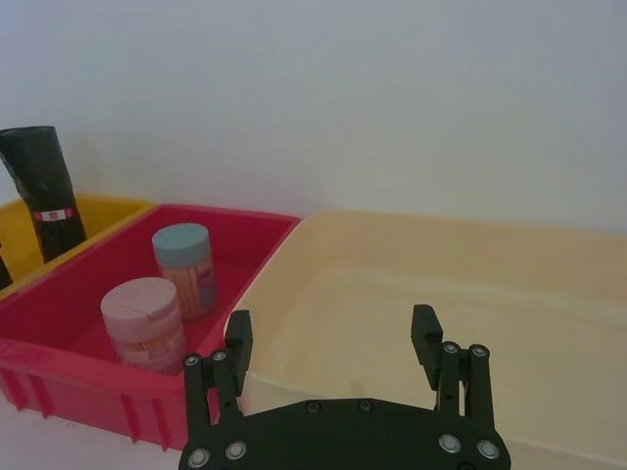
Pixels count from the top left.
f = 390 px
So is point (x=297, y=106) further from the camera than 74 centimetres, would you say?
no
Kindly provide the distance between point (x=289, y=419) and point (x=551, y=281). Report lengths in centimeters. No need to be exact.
about 36 centimetres
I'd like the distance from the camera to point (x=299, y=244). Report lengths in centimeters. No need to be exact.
about 38 centimetres
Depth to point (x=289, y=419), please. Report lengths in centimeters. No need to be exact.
about 11 centimetres
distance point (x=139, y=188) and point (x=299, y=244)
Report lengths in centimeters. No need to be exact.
about 24 centimetres
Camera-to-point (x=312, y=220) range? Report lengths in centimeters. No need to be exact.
about 40 centimetres
